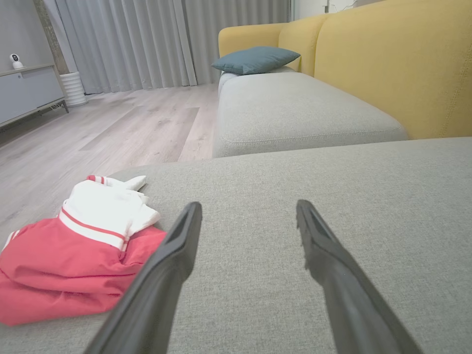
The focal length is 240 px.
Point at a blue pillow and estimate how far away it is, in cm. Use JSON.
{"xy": [259, 59], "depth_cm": 161.8}
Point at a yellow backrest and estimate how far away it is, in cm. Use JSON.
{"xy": [452, 62], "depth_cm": 56.8}
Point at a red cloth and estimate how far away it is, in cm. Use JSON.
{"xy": [63, 276], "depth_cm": 22.5}
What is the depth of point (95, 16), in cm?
307.4
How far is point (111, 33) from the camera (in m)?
3.189
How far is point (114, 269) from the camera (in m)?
0.218
